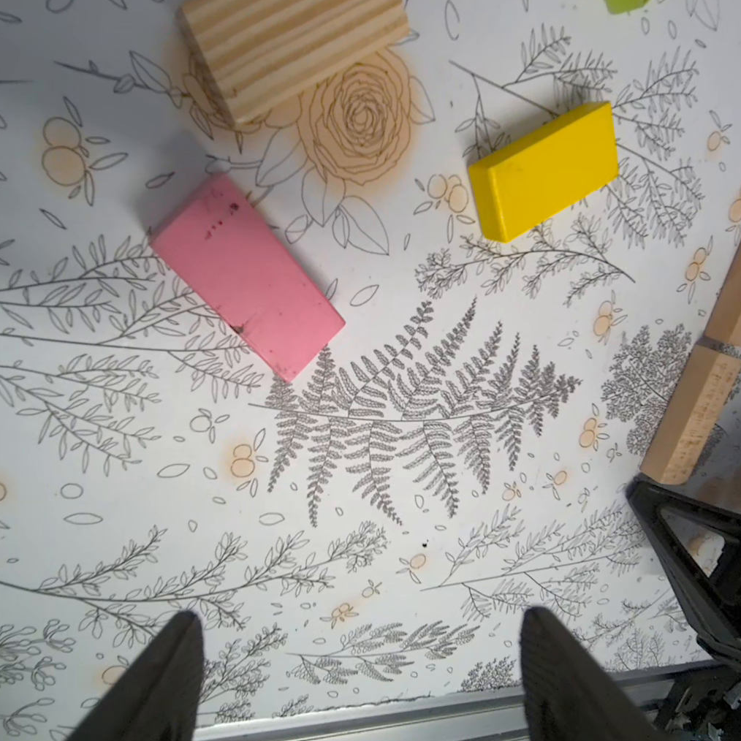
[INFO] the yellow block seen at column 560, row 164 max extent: 60mm
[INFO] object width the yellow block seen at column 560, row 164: 31mm
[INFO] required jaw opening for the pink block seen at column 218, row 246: 28mm
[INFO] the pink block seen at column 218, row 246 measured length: 60mm
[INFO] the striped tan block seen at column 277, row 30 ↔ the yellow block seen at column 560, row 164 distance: 111mm
